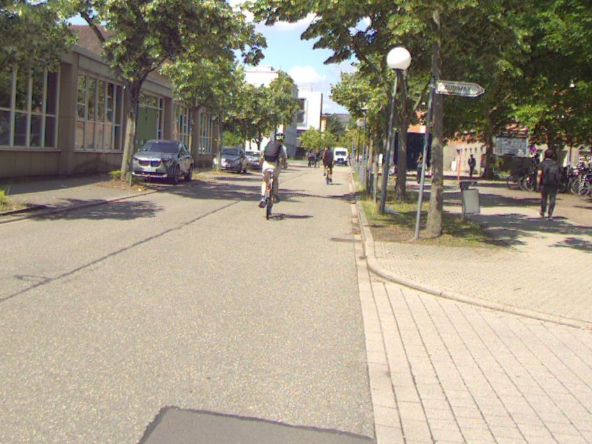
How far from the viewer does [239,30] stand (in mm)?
20592

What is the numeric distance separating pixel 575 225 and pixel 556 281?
6.58m

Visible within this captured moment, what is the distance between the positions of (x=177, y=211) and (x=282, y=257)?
481cm

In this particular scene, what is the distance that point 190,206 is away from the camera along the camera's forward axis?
1455cm

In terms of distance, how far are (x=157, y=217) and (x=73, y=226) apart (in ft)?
6.70

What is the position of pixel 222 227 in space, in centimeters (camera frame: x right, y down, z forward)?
(-124, 10, 1145)

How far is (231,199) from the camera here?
17.2 meters

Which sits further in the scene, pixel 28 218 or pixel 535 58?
pixel 535 58

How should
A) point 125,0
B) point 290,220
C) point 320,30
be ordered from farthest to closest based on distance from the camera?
point 320,30
point 125,0
point 290,220

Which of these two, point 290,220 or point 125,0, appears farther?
point 125,0

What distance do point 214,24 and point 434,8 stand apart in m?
7.45

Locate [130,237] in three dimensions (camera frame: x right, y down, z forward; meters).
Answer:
(-2.34, 0.22, 9.56)

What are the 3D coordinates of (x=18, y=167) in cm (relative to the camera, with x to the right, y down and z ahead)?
(-913, -166, 2148)

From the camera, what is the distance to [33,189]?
51.8ft

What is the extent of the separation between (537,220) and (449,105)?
3181 cm

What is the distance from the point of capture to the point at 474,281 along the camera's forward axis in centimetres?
819

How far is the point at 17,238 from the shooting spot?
8.78 m

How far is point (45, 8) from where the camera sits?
12531 millimetres

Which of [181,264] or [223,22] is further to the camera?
[223,22]

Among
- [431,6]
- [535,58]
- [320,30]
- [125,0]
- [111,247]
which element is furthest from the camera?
[535,58]

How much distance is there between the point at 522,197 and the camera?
73.8 feet

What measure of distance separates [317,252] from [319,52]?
51.7 ft

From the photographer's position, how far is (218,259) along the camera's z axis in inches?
335
